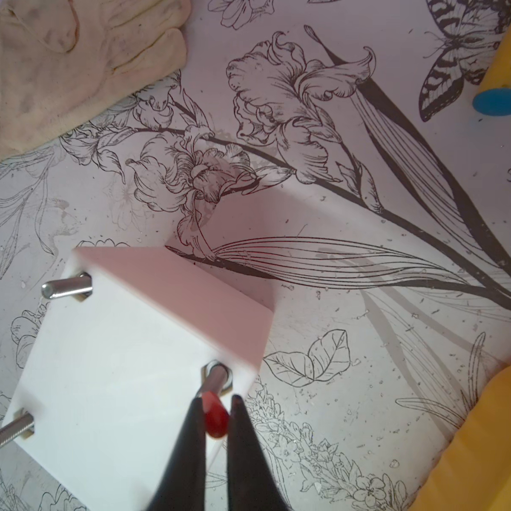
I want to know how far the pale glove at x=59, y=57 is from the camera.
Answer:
I'd estimate 272 millimeters.
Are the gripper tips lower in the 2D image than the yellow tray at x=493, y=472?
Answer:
No.
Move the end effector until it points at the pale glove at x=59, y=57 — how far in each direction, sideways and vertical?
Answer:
Roughly 149 millimeters left and 119 millimeters up.
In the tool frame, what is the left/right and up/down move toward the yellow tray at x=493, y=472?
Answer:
Needs 142 millimeters right and 73 millimeters down to point at the yellow tray at x=493, y=472.
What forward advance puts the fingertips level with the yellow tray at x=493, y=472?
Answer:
23 millimeters in the pointing direction.
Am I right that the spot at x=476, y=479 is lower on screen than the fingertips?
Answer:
Yes.
